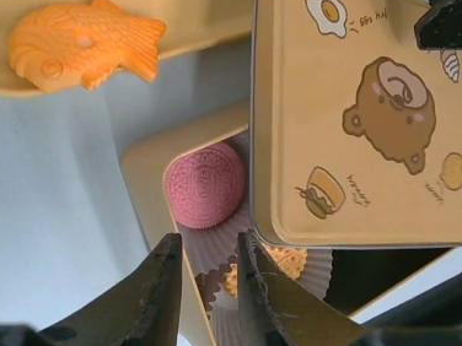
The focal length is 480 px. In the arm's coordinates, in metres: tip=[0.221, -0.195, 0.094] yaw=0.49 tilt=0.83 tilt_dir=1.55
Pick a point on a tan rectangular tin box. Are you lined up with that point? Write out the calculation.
Tan rectangular tin box: pixel (145, 184)
Where the gripper would land if it went straight down: (149, 211)
Gap right in the image: about 0.001 m
Gap up in the image: about 0.010 m
Image right, in the arm's axes = (cos(yaw), sin(yaw)) = (cos(0.49), sin(0.49)) = (0.882, 0.471)
Image up, in the arm's axes = (-sin(yaw), cos(yaw)) = (-0.471, 0.882)
Move = gap right * image right + gap up * image up = 0.001 * (0.882, 0.471) + 0.010 * (-0.471, 0.882) = (-0.004, 0.009) m
Goal = tip + move = (0.221, -0.195) + (-0.004, 0.009) = (0.217, -0.186) m
Length of the move = sqrt((-0.004)^2 + 0.009^2) = 0.010 m
Lined up (within 0.02 m)? 0.010 < 0.02, so yes
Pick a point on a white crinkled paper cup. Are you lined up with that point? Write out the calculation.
White crinkled paper cup: pixel (221, 249)
Where the gripper would land if it went straight down: (149, 211)
Gap right in the image: about 0.040 m
Gap up in the image: about -0.026 m
Image right, in the arm's axes = (cos(yaw), sin(yaw)) = (cos(0.49), sin(0.49)) = (0.882, 0.471)
Image up, in the arm's axes = (-sin(yaw), cos(yaw)) = (-0.471, 0.882)
Move = gap right * image right + gap up * image up = 0.040 * (0.882, 0.471) + (-0.026) * (-0.471, 0.882) = (0.048, -0.004) m
Goal = tip + move = (0.221, -0.195) + (0.048, -0.004) = (0.269, -0.199) m
Length of the move = sqrt(0.048^2 + (-0.004)^2) = 0.048 m
Lined up (within 0.02 m)? 0.048 >= 0.02, so no
